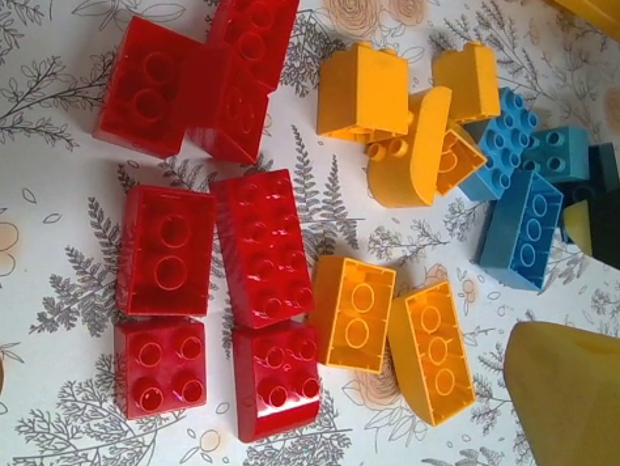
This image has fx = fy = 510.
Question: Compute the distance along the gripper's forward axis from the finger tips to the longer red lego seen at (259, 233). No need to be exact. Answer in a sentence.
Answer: The gripper's remaining advance to be level with the longer red lego seen at (259, 233) is 0.11 m.

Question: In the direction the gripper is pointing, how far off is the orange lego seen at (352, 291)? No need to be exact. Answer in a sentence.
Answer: The approach depth from the fingertips to the orange lego seen at (352, 291) is about 0.11 m.

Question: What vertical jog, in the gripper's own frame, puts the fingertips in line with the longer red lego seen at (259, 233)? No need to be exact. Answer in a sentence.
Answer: For the arm to point straight at the longer red lego seen at (259, 233), its up/down shift in the tool frame is 0.05 m down.

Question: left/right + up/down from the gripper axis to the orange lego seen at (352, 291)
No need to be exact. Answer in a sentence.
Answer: To line the gripper up with the orange lego seen at (352, 291) in its own frame, it should move 0.05 m to the right and 0.08 m down.

